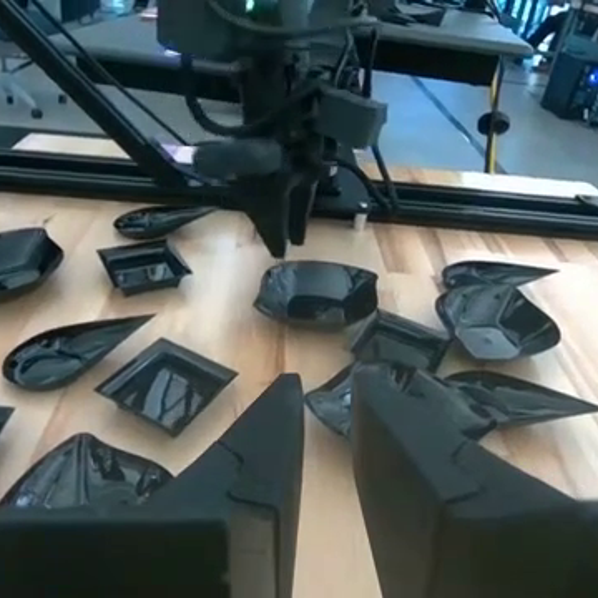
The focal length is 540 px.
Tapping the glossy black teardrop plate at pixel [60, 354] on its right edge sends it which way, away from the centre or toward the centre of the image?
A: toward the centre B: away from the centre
B
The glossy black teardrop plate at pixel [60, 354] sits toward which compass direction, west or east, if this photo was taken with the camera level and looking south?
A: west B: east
B
